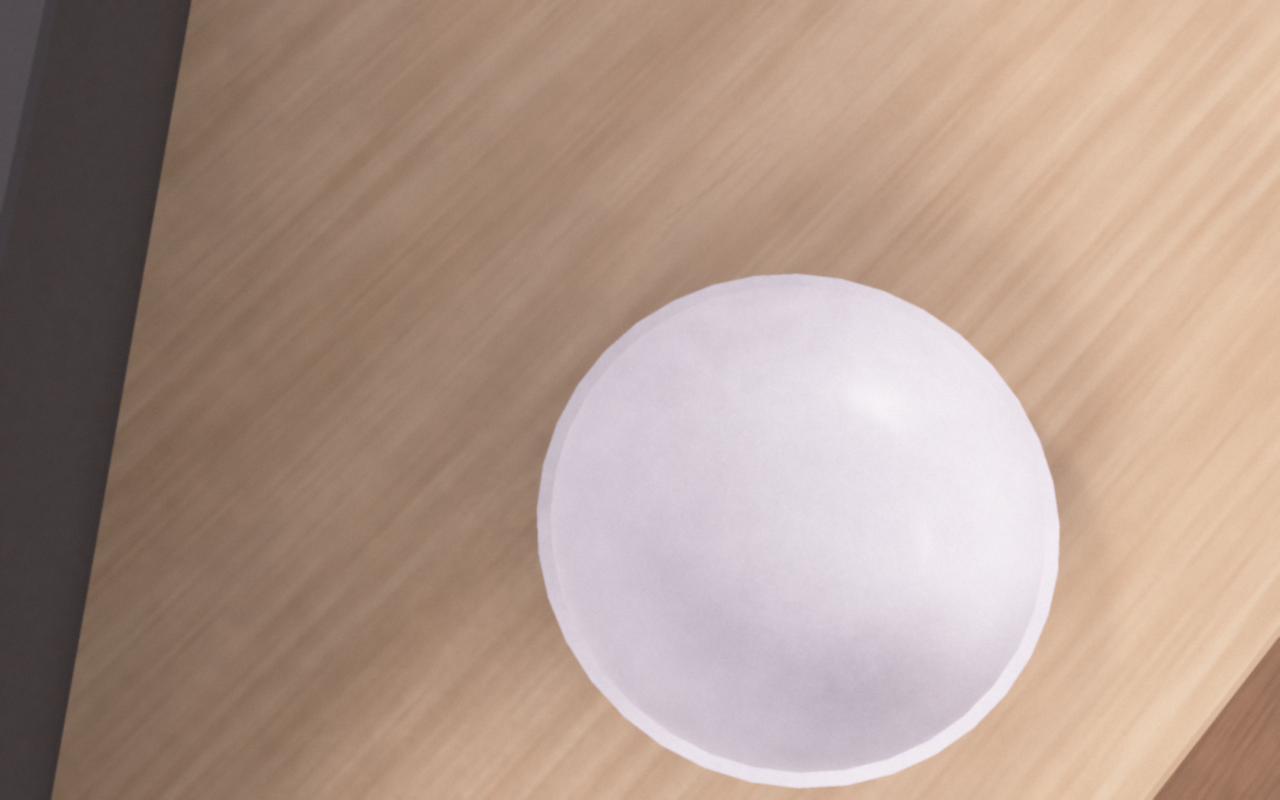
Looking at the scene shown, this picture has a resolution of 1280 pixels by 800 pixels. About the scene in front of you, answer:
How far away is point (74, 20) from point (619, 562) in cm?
19.9

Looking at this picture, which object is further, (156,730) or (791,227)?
(791,227)

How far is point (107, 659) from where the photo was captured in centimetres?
34.3

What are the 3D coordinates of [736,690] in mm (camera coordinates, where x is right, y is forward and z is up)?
(22, 337, -67)

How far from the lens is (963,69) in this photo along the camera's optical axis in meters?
0.39

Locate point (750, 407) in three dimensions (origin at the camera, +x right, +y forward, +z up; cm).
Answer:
(2.7, 35.8, -0.2)

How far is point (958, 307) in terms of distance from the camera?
14.68 inches

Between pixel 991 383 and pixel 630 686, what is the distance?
0.10 m

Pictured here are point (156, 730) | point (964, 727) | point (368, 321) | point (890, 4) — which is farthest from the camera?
point (890, 4)

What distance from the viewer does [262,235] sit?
37.5 centimetres

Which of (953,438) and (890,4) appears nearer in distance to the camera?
(953,438)

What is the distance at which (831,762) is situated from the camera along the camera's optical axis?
315mm

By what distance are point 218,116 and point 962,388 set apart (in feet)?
0.67

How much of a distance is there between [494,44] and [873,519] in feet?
0.53

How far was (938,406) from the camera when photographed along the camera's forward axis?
34.7 centimetres

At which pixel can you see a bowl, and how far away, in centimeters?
(798,530), 35.1 centimeters

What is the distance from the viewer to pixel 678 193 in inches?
14.98

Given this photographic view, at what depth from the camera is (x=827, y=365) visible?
354 mm
